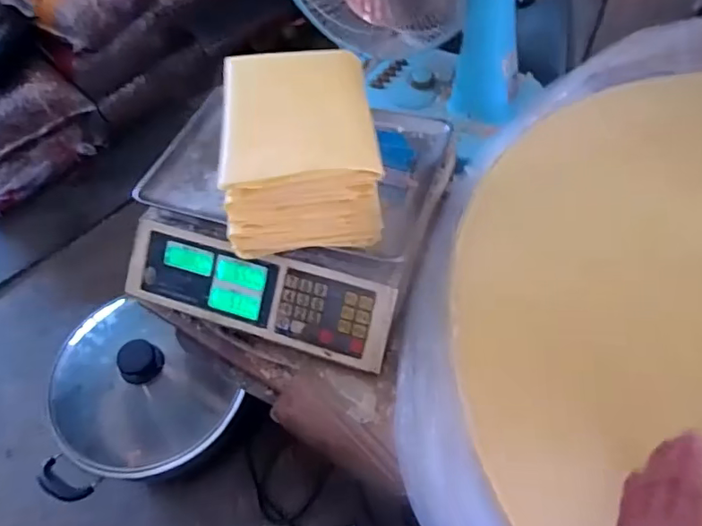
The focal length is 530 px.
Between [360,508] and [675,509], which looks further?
[360,508]

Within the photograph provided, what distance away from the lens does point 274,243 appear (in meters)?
0.550

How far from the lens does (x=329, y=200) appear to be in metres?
0.521

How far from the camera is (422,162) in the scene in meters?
0.630

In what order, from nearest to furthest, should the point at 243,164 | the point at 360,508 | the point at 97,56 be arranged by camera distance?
the point at 243,164
the point at 360,508
the point at 97,56

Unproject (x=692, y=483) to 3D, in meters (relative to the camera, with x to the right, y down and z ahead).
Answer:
(0.243, 0.157, 0.379)

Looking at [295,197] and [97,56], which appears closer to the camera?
[295,197]

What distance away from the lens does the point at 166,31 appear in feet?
4.759

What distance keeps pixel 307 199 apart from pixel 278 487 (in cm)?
61.9

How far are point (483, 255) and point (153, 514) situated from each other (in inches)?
28.63

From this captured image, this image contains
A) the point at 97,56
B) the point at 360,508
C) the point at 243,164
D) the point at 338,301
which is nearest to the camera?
the point at 243,164

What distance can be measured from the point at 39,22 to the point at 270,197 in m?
1.121

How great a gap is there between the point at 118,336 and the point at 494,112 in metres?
0.714

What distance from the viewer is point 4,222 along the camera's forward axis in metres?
1.352

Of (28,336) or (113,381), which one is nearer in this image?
(113,381)

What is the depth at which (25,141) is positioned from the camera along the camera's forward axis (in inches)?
51.52

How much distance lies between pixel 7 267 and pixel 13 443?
498 mm

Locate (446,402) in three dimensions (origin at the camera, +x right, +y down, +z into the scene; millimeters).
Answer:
(94, 138, 527)

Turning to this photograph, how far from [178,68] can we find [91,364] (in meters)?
0.970

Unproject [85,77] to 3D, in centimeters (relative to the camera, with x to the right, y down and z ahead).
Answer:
(-69.2, -48.4, 138.8)

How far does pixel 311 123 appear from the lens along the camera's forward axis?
53.0 centimetres

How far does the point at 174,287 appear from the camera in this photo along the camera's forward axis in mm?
638

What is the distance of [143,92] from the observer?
149.4cm
